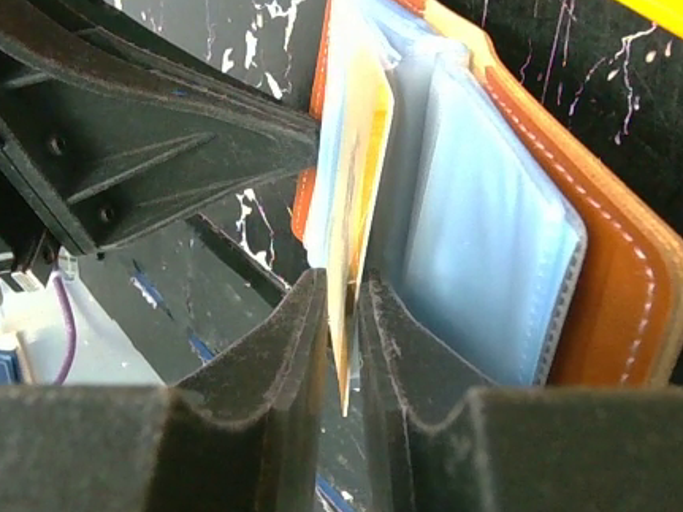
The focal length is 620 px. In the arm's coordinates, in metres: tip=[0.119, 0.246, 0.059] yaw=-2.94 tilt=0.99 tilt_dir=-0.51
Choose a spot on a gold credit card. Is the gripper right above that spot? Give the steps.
Gold credit card: at (366, 92)
Where the gripper would land: (341, 283)
Gap right in the picture ≈ 0.000 m
Gap up in the picture ≈ 0.044 m
Picture right, in the arm's axes = (cos(yaw), sin(yaw)) = (cos(-2.94), sin(-2.94)) = (-0.980, -0.200)
Picture up, in the arm's axes = (-sin(yaw), cos(yaw)) = (0.200, -0.980)
Move = gap right × picture right + gap up × picture up = 0.000 × (-0.980, -0.200) + 0.044 × (0.200, -0.980) = (0.009, -0.043) m
New position = tip + move = (0.119, 0.246) + (0.009, -0.043) = (0.128, 0.203) m
Distance to move = √(0.009² + (-0.043)²) = 0.044 m
Lined up (within 0.02 m)? 0.044 ≥ 0.02, so no
